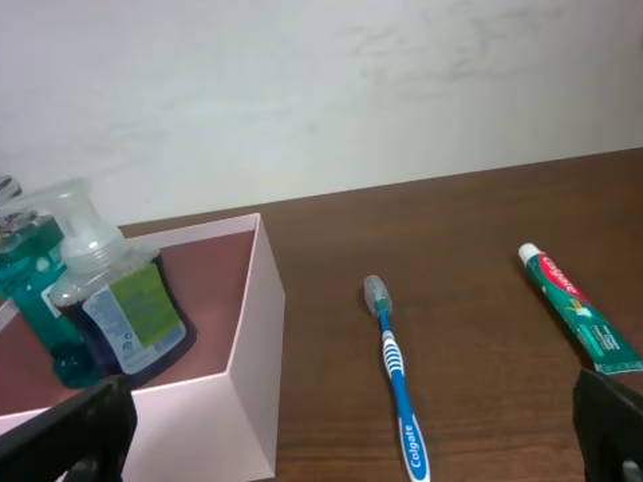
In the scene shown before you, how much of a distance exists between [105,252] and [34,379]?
126 millimetres

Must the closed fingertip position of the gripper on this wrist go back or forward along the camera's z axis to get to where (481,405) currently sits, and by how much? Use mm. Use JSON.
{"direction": "forward", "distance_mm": 181}

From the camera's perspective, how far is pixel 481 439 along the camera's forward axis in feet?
0.839

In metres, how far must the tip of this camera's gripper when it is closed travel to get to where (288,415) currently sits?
0.227

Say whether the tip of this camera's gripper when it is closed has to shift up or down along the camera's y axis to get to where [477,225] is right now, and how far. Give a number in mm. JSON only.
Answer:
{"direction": "up", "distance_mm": 51}

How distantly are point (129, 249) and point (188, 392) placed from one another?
161 millimetres

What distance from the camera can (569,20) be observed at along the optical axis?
48.8 centimetres

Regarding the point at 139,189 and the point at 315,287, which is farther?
the point at 139,189

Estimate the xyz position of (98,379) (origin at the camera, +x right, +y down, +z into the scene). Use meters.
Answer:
(-0.182, 0.113, 0.362)

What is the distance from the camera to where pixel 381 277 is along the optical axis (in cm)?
42.4

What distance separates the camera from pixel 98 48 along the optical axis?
0.559 m

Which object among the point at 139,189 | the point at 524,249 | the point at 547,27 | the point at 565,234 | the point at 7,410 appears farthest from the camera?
the point at 139,189

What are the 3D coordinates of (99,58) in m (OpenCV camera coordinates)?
(-0.283, -0.234, 0.564)

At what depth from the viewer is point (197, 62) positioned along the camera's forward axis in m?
0.556

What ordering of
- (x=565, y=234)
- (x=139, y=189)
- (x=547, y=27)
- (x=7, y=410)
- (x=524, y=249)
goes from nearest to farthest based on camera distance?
(x=7, y=410) < (x=524, y=249) < (x=565, y=234) < (x=547, y=27) < (x=139, y=189)

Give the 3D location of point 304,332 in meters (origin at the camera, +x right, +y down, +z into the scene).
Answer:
(-0.014, 0.079, 0.375)

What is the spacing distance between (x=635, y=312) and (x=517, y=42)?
13.77 inches

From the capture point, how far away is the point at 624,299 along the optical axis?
12.99 inches

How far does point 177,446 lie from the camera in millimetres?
236

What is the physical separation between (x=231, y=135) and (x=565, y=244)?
434mm

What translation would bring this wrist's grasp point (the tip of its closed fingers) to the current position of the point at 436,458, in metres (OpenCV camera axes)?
(0.063, 0.094, 0.157)

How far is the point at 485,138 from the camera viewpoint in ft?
1.874

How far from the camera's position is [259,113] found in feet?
1.908

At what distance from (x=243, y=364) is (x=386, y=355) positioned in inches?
4.57

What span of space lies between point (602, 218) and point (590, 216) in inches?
0.45

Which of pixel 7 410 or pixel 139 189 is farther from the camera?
pixel 139 189

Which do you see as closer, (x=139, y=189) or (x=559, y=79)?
(x=559, y=79)
